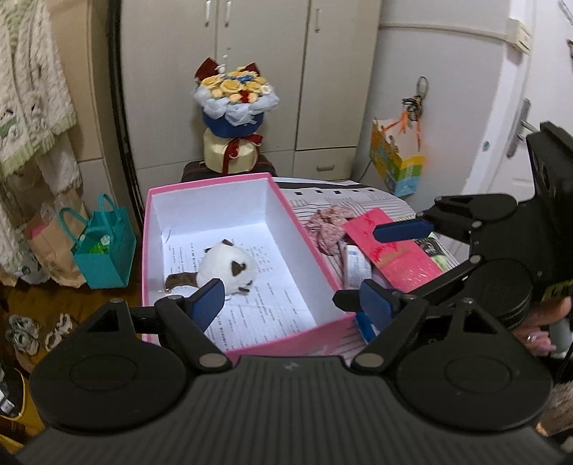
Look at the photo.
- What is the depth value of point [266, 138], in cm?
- About 109.3 centimetres from the camera.
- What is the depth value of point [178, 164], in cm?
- About 100.7 centimetres from the camera.
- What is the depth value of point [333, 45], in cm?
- About 92.2 centimetres from the camera.
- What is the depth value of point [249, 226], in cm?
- About 49.2 centimetres from the camera.
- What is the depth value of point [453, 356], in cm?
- About 5.4 centimetres from the camera.
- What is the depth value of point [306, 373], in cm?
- About 5.5 centimetres from the camera.
